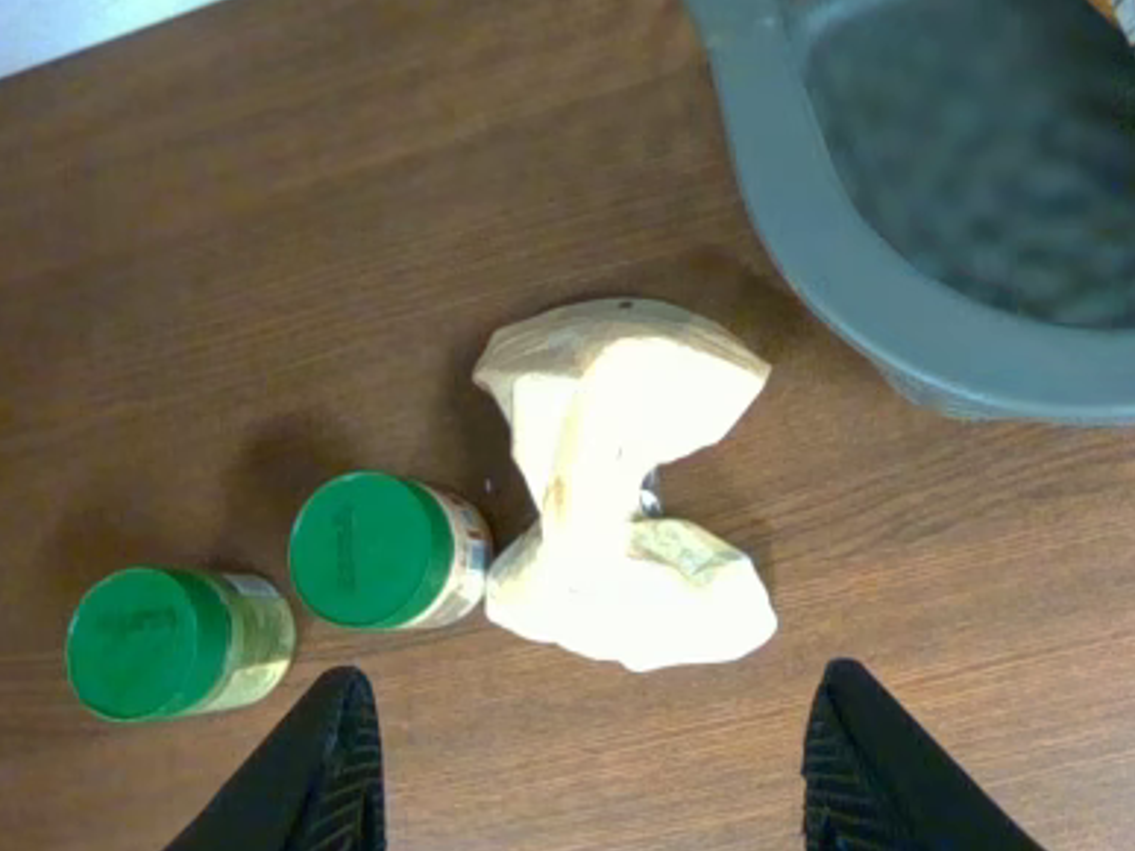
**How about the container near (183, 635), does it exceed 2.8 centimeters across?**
Yes

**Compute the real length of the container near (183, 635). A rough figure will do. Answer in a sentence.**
I'd put the container near (183, 635) at 10 centimeters.

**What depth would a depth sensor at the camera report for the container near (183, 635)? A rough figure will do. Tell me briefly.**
About 41 centimeters from the camera.

